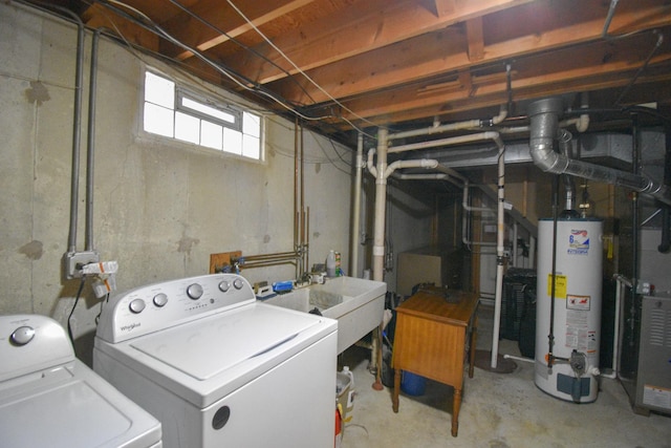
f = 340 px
Does the electrical wire at column 73, row 306 lie farther from the camera than the white cylindrical tank at column 570, row 308? Return a boolean. False
camera to the vertical metal pipe at column 76, row 137 distance pls 134cm
Estimate the camera's range to point column 198, row 173. 175cm
